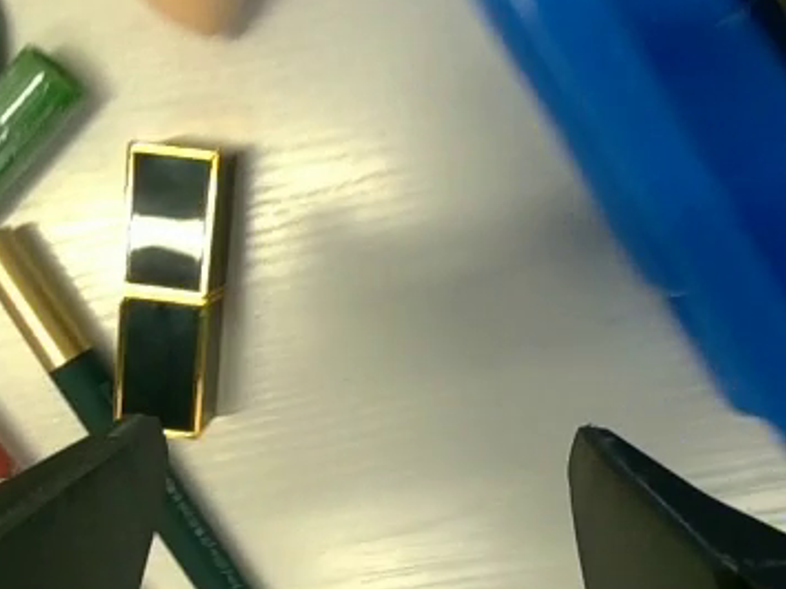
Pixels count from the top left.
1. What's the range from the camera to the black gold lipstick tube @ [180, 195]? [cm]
About 21.1 cm
